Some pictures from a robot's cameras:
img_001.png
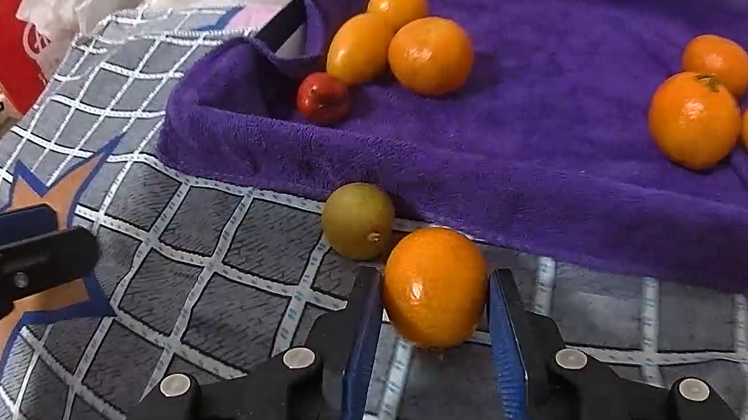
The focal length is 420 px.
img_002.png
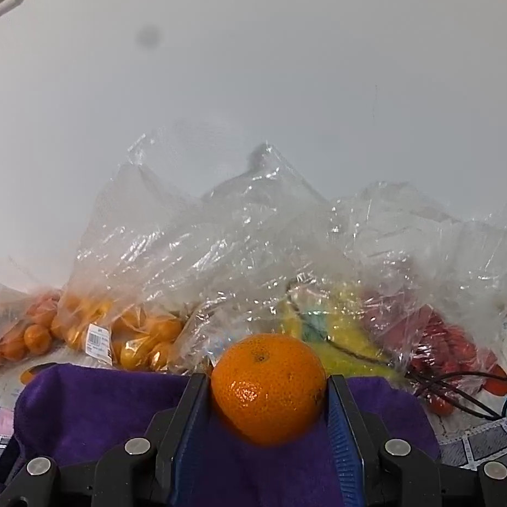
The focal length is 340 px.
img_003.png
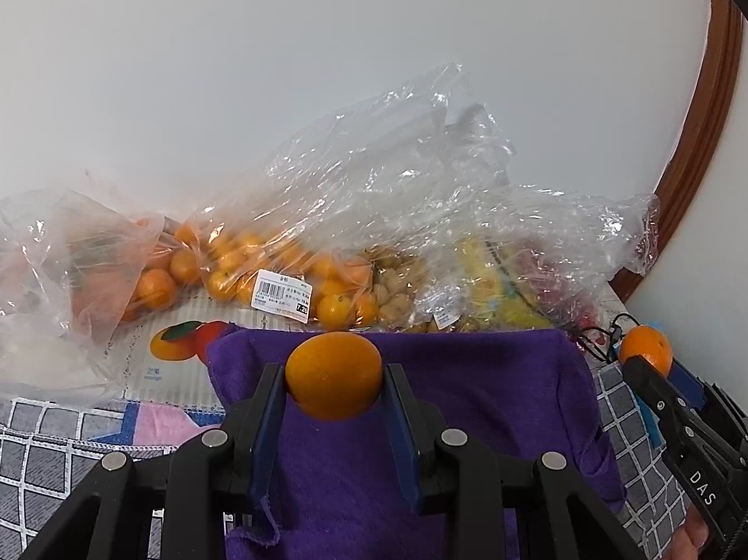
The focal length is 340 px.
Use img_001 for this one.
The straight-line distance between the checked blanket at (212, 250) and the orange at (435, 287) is 104 mm.
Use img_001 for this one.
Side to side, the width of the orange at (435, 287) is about 29 mm.
